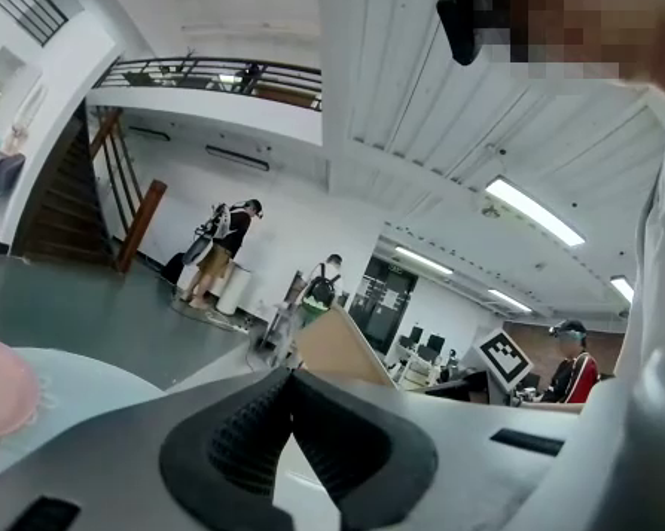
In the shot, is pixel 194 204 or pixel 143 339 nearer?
pixel 143 339

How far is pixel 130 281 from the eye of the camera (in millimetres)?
2075

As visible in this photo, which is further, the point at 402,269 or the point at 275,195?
the point at 402,269

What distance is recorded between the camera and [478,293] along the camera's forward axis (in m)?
5.70

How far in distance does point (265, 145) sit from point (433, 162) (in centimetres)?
248.5

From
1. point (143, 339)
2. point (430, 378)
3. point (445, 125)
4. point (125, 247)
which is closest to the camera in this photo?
point (143, 339)

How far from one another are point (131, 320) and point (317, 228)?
9.580 ft

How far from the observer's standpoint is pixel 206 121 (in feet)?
8.33

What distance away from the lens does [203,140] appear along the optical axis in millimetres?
3543

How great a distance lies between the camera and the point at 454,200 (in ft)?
8.41

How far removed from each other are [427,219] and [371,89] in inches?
96.26

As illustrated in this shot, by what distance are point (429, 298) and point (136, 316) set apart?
21.288 feet

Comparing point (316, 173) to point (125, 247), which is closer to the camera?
point (125, 247)

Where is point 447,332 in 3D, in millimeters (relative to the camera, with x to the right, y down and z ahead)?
(3282, 1881, 6146)

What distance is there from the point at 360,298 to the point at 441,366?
283.6 cm

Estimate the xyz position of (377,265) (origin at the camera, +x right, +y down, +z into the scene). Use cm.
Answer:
(123.7, 0.2, 629.0)

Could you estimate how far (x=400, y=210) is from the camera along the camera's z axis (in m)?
3.81

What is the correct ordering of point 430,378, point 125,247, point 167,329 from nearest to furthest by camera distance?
point 167,329
point 125,247
point 430,378

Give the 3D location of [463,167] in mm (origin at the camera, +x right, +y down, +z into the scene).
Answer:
(1469, -1051, 2264)

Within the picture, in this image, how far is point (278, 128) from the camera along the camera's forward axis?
2.46 m

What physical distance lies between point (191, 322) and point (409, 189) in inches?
129.51

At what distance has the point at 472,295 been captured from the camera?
236.17 inches

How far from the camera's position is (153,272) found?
3079 mm
